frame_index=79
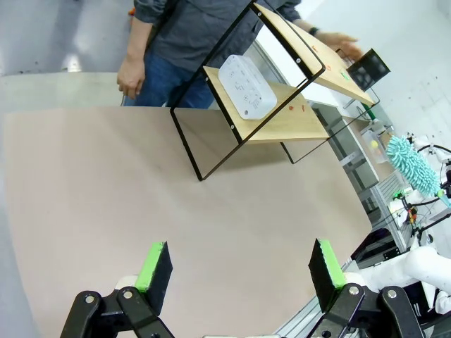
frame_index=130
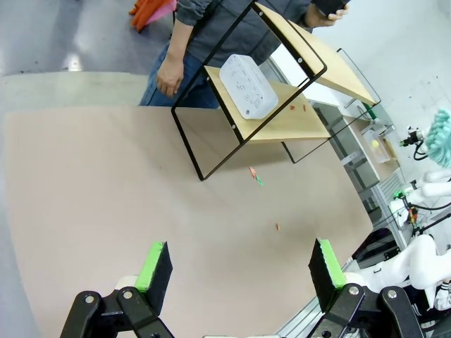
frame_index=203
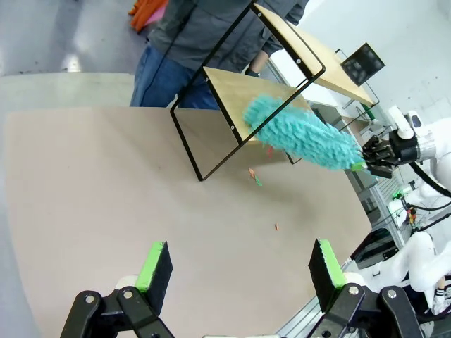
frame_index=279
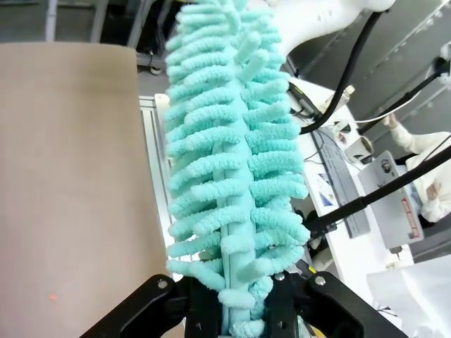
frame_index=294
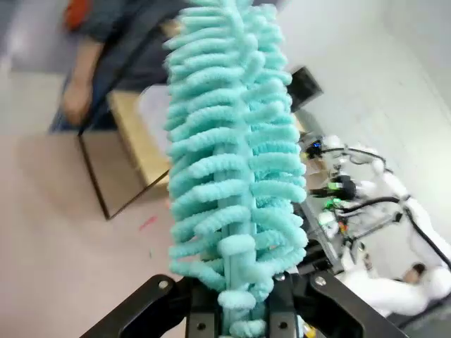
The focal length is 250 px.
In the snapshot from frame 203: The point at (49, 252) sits 0.33 metres from the camera.
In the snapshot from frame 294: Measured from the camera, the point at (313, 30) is 3.00 metres away.
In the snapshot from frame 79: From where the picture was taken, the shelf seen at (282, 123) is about 0.60 metres away.
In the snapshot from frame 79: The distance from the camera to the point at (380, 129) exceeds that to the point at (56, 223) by 2.09 metres.
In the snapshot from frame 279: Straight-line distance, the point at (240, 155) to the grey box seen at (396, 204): 0.90 metres.
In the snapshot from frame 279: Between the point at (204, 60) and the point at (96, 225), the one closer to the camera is the point at (204, 60).
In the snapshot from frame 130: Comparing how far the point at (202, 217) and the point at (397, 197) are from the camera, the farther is the point at (397, 197).
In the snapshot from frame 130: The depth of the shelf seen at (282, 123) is 0.60 metres.
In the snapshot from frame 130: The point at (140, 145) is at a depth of 0.54 metres.
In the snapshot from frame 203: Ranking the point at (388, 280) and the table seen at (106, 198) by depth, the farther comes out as the point at (388, 280).
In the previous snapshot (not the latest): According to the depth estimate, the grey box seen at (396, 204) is 0.78 metres from the camera.
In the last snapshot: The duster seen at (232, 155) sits 0.10 metres from the camera.
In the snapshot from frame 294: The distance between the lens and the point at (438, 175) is 3.00 metres.
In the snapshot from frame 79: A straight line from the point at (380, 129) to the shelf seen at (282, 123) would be 2.45 metres long.
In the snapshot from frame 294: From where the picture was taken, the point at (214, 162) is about 0.10 metres away.
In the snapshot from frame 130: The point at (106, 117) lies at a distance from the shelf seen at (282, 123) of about 0.42 metres.
